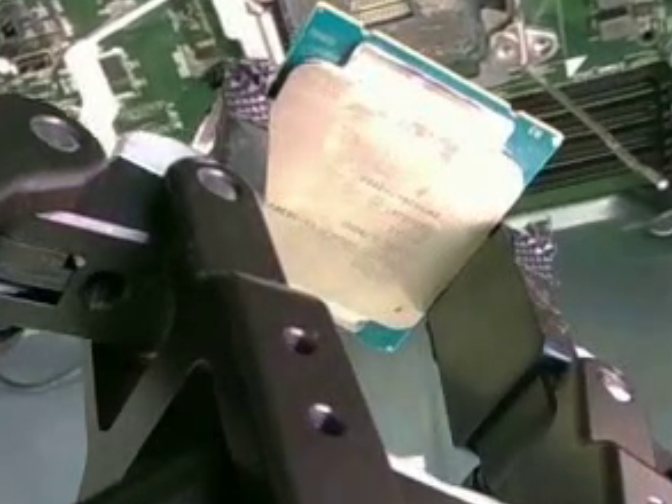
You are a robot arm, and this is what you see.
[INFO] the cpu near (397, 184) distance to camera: 14.7cm.
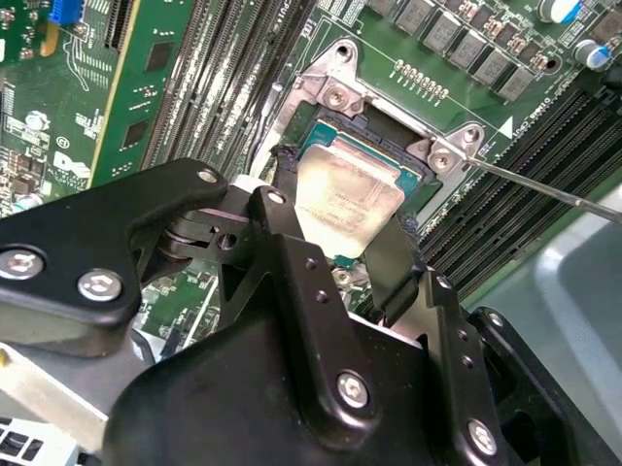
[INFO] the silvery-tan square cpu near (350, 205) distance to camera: 14.8cm.
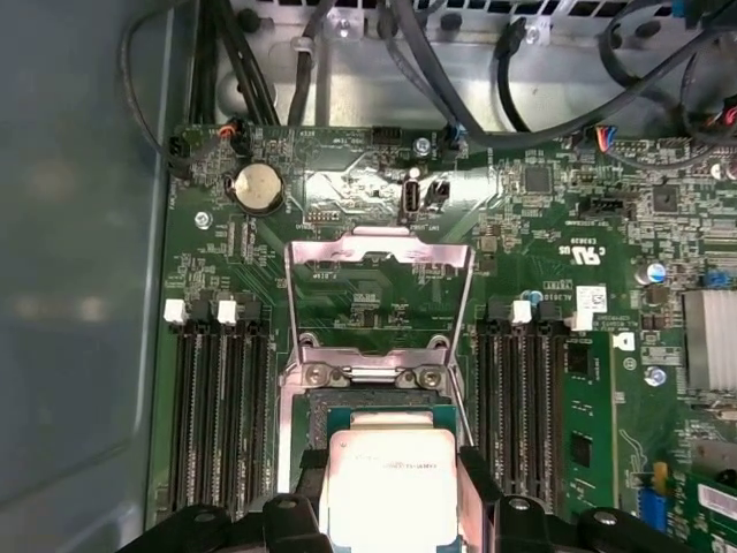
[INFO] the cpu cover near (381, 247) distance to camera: 14.5cm.
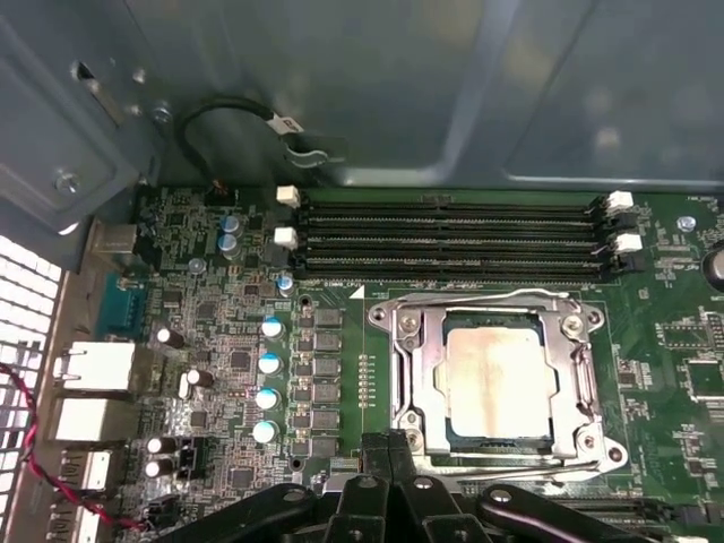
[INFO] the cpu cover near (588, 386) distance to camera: 18.1cm.
